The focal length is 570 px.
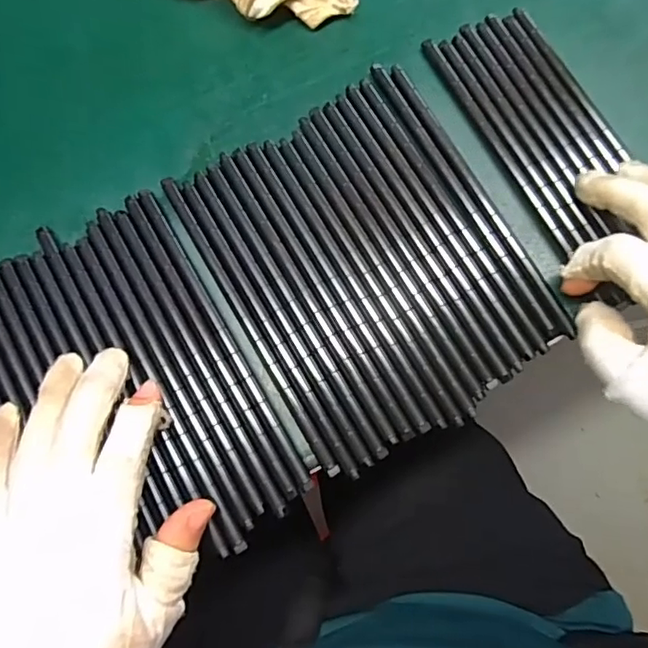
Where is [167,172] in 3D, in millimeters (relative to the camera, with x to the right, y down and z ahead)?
(-85, -83, 309)

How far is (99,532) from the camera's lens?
0.817ft

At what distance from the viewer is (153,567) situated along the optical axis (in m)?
0.255

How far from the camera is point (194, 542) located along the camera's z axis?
26.3cm

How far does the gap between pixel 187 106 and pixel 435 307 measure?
0.582 feet

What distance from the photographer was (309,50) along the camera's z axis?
0.318 m

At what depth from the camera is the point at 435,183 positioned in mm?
293

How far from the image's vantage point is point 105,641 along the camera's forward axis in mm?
239

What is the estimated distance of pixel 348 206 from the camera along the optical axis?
0.296 meters

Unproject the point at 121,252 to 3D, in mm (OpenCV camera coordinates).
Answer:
(-104, -38, 301)

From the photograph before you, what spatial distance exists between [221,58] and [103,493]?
0.235 metres

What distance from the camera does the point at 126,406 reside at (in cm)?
27.2

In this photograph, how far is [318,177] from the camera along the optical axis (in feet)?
0.984

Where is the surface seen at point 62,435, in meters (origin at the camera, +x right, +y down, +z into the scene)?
(-0.114, 0.047, 0.263)

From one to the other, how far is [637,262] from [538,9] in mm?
172

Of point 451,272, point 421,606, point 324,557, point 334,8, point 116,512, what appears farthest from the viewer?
point 324,557

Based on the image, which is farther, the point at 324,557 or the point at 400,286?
the point at 324,557

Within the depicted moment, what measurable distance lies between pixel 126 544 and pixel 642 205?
26.6 centimetres

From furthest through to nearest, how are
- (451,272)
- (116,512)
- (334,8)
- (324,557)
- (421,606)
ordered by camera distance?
(324,557) > (421,606) > (334,8) > (451,272) > (116,512)

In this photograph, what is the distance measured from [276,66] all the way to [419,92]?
0.084 metres

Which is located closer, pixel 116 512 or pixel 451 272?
pixel 116 512

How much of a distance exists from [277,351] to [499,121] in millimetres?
170
